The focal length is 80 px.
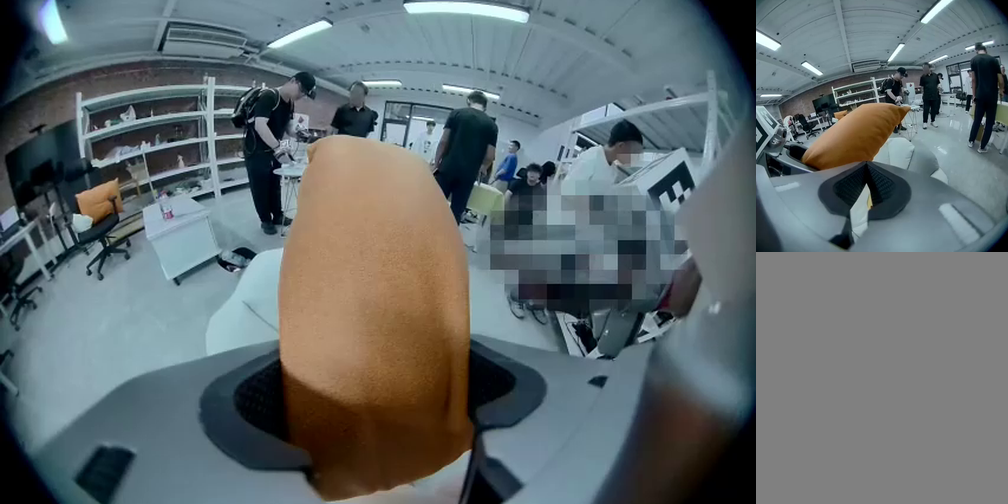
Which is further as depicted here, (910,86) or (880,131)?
(910,86)

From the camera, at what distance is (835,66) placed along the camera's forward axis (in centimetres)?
242.1

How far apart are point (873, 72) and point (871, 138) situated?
4541 mm

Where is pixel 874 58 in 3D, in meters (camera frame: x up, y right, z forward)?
(3.058, -0.207, 2.770)

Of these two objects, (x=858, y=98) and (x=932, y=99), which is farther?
(x=858, y=98)

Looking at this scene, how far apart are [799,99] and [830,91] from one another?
2.164m

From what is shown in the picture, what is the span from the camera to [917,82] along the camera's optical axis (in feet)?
14.491

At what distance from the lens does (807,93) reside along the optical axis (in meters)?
2.904

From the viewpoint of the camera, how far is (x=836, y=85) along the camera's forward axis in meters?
3.312

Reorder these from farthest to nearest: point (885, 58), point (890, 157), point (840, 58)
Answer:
point (885, 58)
point (840, 58)
point (890, 157)

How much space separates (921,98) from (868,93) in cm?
273.7

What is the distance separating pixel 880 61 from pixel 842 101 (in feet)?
9.333

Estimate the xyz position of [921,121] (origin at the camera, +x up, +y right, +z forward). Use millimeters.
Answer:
(147, 1324, 2488)

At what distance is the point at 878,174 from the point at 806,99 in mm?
5409

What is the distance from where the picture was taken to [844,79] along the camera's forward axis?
10.922 ft

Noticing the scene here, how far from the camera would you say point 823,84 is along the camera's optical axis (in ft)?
10.122

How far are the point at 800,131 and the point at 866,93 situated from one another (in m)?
4.660

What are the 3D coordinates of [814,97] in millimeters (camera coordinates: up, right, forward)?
(1607, -3722, 3109)

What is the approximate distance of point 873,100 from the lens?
3879 mm

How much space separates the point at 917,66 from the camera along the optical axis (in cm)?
381.6

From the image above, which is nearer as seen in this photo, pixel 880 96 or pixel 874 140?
pixel 874 140

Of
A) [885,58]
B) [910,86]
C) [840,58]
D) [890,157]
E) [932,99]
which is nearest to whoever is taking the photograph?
[890,157]

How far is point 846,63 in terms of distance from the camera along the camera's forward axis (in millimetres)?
2374
